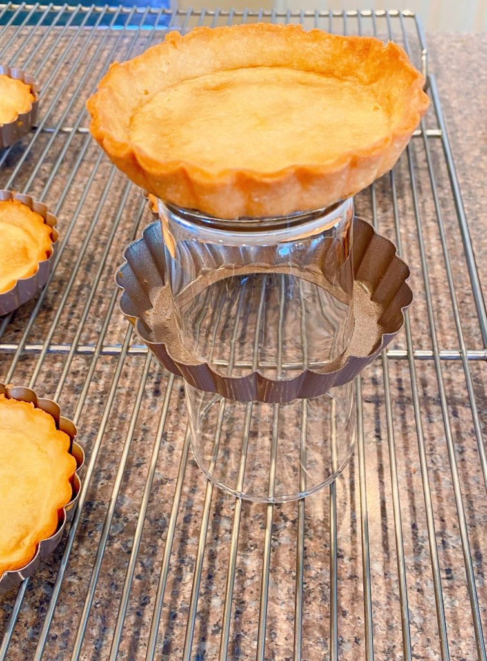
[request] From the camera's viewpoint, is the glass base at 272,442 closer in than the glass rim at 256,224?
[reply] no
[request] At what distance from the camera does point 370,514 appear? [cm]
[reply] 36.8 centimeters
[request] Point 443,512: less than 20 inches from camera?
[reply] yes
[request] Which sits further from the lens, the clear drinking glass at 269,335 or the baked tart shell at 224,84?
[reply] the clear drinking glass
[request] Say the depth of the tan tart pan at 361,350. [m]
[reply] 0.344 meters
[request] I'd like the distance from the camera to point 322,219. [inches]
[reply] 12.8 inches
